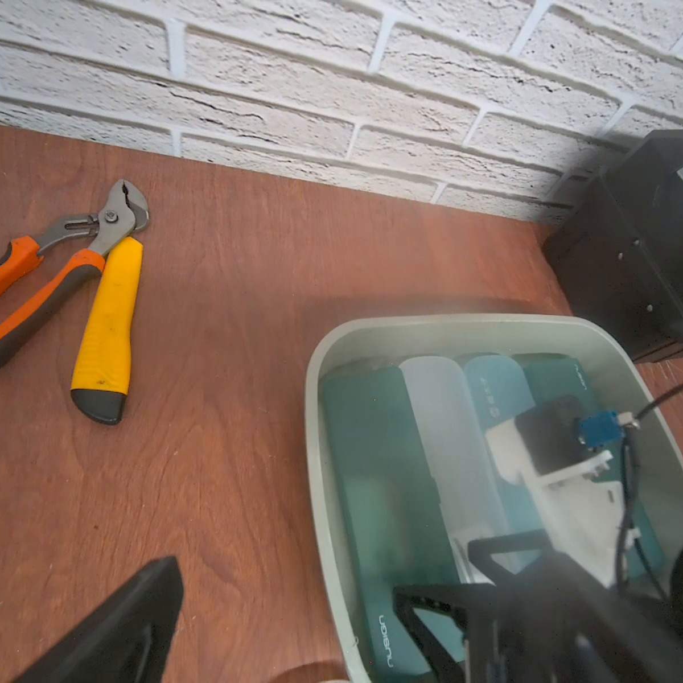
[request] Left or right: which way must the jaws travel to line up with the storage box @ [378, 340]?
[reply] right
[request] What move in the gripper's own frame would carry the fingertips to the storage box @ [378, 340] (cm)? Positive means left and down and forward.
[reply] [-1.4, +5.4, +23.5]
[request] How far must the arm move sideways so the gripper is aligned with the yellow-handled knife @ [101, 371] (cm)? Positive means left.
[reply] +18.8
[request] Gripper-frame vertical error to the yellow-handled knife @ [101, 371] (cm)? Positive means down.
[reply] +5.0
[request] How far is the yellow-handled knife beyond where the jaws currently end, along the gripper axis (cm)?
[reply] 17.7
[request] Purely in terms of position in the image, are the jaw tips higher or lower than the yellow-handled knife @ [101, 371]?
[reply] lower
